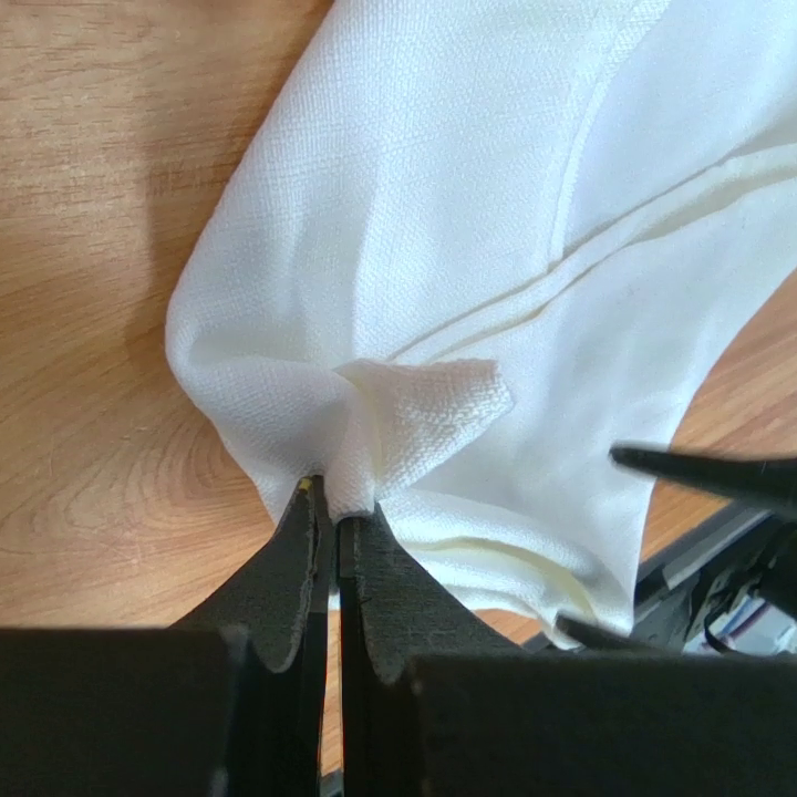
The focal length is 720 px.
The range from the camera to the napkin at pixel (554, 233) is 191 mm.
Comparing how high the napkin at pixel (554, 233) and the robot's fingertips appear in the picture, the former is higher.
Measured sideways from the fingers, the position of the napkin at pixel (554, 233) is 57 mm right.
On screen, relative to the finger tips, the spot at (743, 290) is higher.
